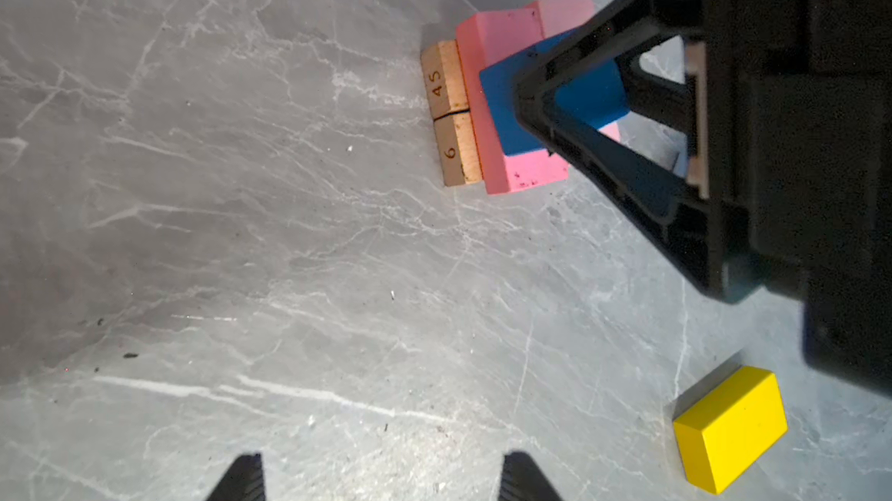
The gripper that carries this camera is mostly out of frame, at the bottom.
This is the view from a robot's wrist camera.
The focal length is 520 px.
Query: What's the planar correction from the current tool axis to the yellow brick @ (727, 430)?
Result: 163 mm right; 114 mm down.
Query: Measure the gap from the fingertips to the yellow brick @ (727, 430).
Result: Approximately 225 mm.
